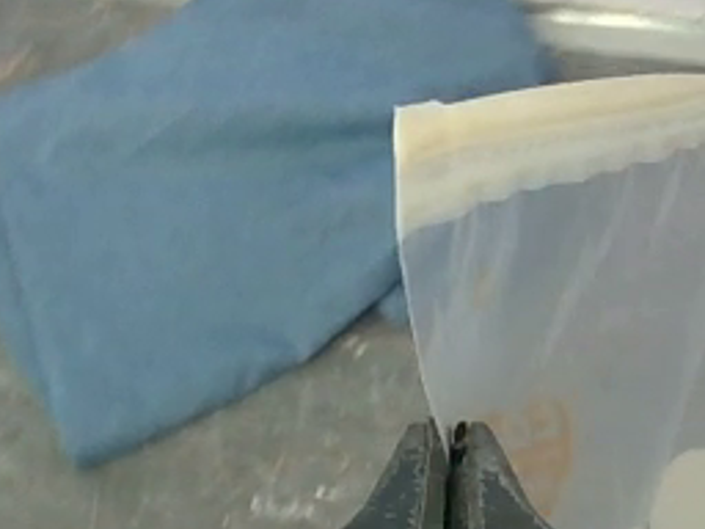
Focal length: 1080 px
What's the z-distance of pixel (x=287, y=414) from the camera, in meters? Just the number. 0.524
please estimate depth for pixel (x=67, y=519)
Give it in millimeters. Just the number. 523
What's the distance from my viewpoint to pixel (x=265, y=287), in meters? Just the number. 0.552
